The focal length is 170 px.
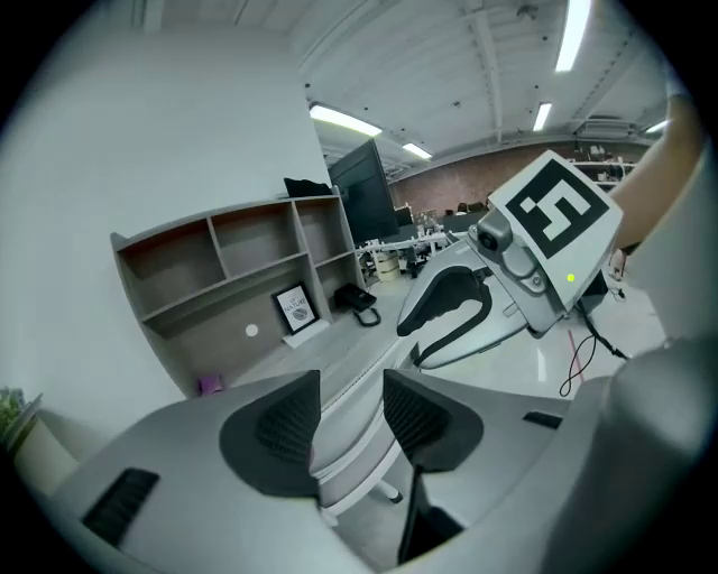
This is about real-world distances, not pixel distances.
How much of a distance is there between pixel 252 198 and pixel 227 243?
21.9 centimetres

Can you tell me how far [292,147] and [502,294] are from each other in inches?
40.03

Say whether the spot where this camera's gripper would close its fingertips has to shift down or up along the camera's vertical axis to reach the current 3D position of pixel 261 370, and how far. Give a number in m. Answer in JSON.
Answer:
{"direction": "down", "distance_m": 0.256}

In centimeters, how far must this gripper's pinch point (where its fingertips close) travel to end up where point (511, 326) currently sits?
10.9

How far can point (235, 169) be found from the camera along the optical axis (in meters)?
0.518

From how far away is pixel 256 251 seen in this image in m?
0.619

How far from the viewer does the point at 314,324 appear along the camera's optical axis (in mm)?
774

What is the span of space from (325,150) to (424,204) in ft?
11.919

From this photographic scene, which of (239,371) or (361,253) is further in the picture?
(361,253)

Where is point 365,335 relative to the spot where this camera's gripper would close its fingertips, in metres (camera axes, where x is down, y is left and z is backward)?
(0.128, -0.024, -0.507)

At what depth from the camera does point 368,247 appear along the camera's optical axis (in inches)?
135.01

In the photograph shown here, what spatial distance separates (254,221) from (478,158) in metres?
5.901

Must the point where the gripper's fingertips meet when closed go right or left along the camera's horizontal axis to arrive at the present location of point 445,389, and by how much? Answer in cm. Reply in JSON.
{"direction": "right", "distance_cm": 3.4}

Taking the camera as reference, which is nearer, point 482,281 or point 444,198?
point 482,281

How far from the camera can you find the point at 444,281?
152 millimetres

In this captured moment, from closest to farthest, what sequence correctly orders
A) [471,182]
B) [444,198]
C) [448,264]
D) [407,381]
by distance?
[407,381]
[448,264]
[471,182]
[444,198]

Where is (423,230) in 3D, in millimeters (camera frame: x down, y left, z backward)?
(-945, -1105, -2602)

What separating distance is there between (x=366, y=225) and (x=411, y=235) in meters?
1.680

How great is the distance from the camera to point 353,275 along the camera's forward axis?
3.029 ft

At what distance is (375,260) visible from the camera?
3506 millimetres

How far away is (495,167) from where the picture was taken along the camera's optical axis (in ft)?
10.888

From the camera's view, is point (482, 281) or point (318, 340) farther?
point (318, 340)

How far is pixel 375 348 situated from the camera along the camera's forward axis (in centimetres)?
53.6

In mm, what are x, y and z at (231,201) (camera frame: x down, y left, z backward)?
(-339, 488, -531)

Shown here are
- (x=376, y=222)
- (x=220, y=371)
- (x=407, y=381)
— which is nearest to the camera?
(x=407, y=381)

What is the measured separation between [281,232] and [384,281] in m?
2.976

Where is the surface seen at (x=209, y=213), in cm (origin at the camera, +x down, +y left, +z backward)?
(-23.1, 45.9, -40.3)
